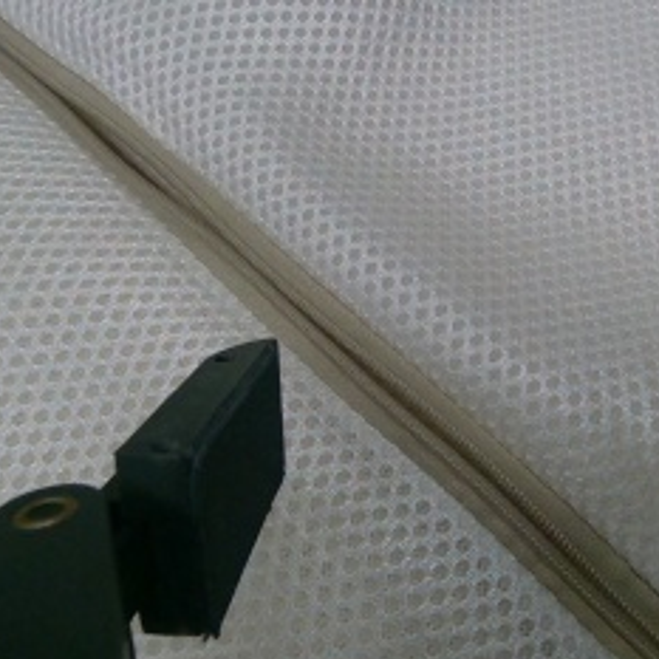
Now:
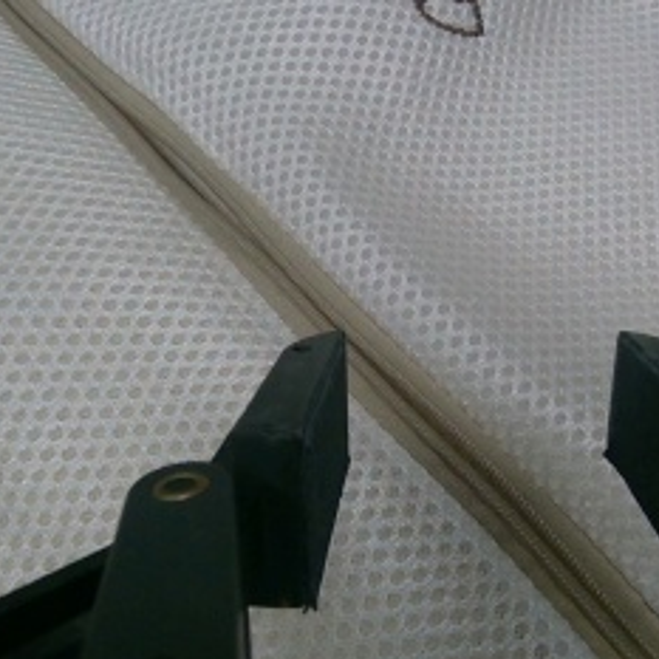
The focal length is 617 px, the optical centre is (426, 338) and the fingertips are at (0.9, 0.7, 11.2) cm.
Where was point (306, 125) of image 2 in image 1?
[253, 96]
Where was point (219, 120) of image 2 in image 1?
[161, 98]
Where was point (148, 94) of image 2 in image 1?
[86, 76]
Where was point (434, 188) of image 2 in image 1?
[393, 153]
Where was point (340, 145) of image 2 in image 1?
[290, 115]
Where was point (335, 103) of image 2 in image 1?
[281, 70]
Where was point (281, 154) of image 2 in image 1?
[228, 129]
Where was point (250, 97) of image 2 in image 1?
[191, 71]
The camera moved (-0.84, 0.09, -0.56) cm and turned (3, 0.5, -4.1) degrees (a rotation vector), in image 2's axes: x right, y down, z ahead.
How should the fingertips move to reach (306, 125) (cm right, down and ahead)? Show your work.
Match in image 1: (253, 96)
Lens distortion: small
Without the rotation = (253, 96) rotated by (-3, -0.5, 4.1) degrees = (267, 120)
Shift in x = 267 - 306 = -39 px
Pixels from centre = 267 - 426 = -159 px
Depth = (focal length * move right - pixels from centre * move ahead) / shift = (617 * (-0.84) - (-159) * (-0.56)) / (-39) = (-518.28 - 89.04) / (-39) = -607.32 / (-39) = 15.6 cm
Right of the camera = (x - centre x) * depth / focal length = (306 - 426) * 15.6 / 617 = -3.0 cm
Down from the camera = (y - centre y) * depth / focal length = (125 - 338) * 15.6 / 617 = -5.4 cm
Offset = (right, down, depth) - fingertips = (-3.0, -5.4, 15.6) - (0.9, 0.7, 11.2) = (-3.9, -6.1, 4.4) cm
Would closing now pinch that exact spot? no
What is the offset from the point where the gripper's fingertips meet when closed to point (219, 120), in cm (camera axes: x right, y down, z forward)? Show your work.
Match in image 1: (161, 98)
Lens distortion: small
Without the rotation = (161, 98) rotated by (-3, -0.5, 4.1) degrees = (176, 116)
Shift in x = 176 - 219 = -43 px
Pixels from centre = 176 - 426 = -250 px
Depth = (focal length * move right - pixels from centre * move ahead) / shift = (617 * (-0.84) - (-250) * (-0.56)) / (-43) = (-518.28 - 140) / (-43) = -658.28 / (-43) = 15.3 cm
Right of the camera = (x - centre x) * depth / focal length = (219 - 426) * 15.3 / 617 = -5.1 cm
Down from the camera = (y - centre y) * depth / focal length = (120 - 338) * 15.3 / 617 = -5.4 cm
Offset = (right, down, depth) - fingertips = (-5.1, -5.4, 15.3) - (0.9, 0.7, 11.2) = (-6.0, -6.1, 4.1) cm
Would closing now pinch that exact spot? no
